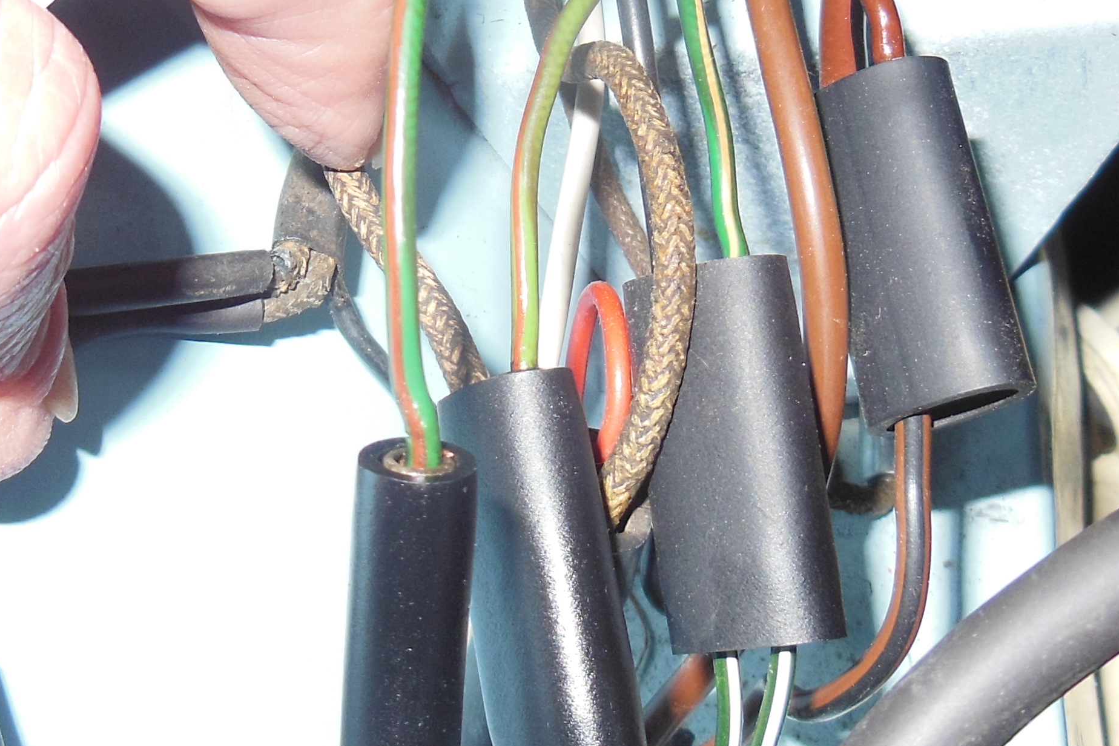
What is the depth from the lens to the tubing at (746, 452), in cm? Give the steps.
Opposite edges: (706, 262), (756, 648)
Real size across the view ≈ 3.4 cm
Apparent size = √((756 − 706)² + (648 − 262)²) = 389 px
Focal length ≈ 2010 px
Depth = focal length × real size ÷ apparent size = 2010 × 3.4 ÷ 389 = 17.6 cm
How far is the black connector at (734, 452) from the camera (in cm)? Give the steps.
Opposite edges: (706, 261), (757, 647)
Real size across the view ≈ 3.4 cm
Apparent size = √((757 − 706)² + (647 − 261)²) = 389 px
Depth = focal length × real size ÷ apparent size = 2010 × 3.4 ÷ 389 = 17.6 cm
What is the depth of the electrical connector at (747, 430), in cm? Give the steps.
Opposite edges: (705, 261), (757, 648)
Real size across the view ≈ 3.4 cm
Apparent size = √((757 − 705)² + (648 − 261)²) = 390 px
Depth = focal length × real size ÷ apparent size = 2010 × 3.4 ÷ 390 = 17.5 cm
